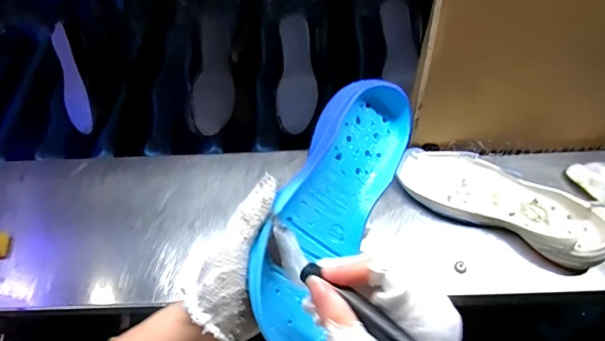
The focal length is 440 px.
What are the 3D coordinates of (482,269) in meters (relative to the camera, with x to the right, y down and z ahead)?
(0.240, 0.131, 0.577)

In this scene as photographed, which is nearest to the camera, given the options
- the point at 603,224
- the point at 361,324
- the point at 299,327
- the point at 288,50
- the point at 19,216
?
the point at 361,324

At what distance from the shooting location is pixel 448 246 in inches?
23.61

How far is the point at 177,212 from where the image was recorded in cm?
65.1

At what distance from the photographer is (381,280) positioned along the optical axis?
26.1 centimetres

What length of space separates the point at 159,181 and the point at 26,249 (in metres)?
0.21

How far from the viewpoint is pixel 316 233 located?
0.36 m

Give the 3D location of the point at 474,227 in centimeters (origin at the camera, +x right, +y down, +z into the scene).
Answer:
(24.3, 8.1, 61.1)

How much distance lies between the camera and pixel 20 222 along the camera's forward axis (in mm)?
655

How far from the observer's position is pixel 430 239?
0.61 m

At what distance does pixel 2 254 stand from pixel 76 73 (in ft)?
1.15

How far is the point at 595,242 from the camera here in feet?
1.80

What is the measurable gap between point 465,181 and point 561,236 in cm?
13.9

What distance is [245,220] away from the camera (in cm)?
32.9

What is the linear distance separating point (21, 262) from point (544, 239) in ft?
2.35

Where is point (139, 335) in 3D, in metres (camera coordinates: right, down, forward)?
(-0.125, 0.127, 0.336)

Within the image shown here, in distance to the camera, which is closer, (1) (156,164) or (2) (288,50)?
(1) (156,164)

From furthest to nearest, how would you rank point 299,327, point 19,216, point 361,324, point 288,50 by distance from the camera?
1. point 288,50
2. point 19,216
3. point 299,327
4. point 361,324

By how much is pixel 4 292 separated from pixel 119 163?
23.6 centimetres

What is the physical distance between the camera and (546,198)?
601 millimetres

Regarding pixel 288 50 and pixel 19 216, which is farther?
pixel 288 50

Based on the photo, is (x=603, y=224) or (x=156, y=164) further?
(x=156, y=164)

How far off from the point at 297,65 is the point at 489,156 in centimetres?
36.3
